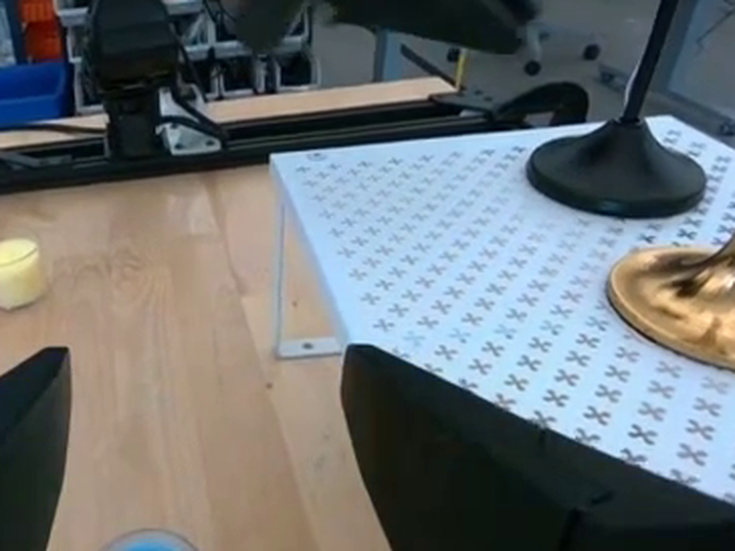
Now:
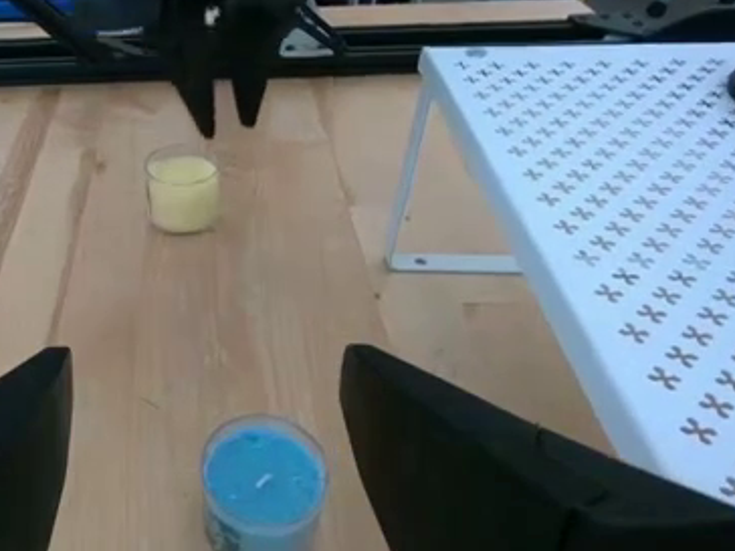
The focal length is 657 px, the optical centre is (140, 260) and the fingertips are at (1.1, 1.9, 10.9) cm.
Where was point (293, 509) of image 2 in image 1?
out of view
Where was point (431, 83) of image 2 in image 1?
[279, 188]
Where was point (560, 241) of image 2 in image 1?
[378, 338]
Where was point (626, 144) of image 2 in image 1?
[440, 236]
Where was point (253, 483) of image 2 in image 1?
out of view
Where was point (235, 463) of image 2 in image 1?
out of view
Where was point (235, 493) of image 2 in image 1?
out of view
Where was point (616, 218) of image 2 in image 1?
[428, 312]
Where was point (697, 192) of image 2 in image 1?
[498, 279]
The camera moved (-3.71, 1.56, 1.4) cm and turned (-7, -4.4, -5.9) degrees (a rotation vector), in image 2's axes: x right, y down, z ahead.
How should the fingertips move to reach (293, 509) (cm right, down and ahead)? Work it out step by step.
Match in image 1: out of view, so can't triangulate
Estimated depth ≈ 25.2 cm
Right of the camera = (x - centre x) × depth / focal length = (293 - 140) × 25.2 / 657 = 5.9 cm
Down from the camera = (y - centre y) × depth / focal length = (509 - 260) × 25.2 / 657 = 9.6 cm
From the fingertips = (right, down, depth) - fingertips = (5.9, 9.6, 25.2) - (1.1, 1.9, 10.9) = (4.8, 7.7, 14.3) cm
If I closed now, would that point be between the fingertips? no
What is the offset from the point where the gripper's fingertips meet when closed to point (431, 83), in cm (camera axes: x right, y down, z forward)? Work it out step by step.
Match in image 1: (279, 188)
Lens distortion: small
Without the rotation = (279, 188) rotated by (7, 4.4, 5.9) degrees = (347, 121)
Disparity in x = 347 - 431 = -84 px
Pixels from centre = 347 - 140 = 207 px
Depth = (focal length × move right - pixels from centre × move ahead) / disparity = (657 × (-3.71) - 207 × 1.4) / (-84) = (-2437.47 - 289.8) / (-84) = -2727.27 / (-84) = 32.5 cm
Right of the camera = (x - centre x) × depth / focal length = (431 - 140) × 32.5 / 657 = 14.4 cm
Down from the camera = (y - centre y) × depth / focal length = (83 - 260) × 32.5 / 657 = -8.8 cm
From the fingertips = (right, down, depth) - fingertips = (14.4, -8.8, 32.5) - (1.1, 1.9, 10.9) = (13.3, -10.7, 21.6) cm
If I closed now, would that point be between the fingertips? no
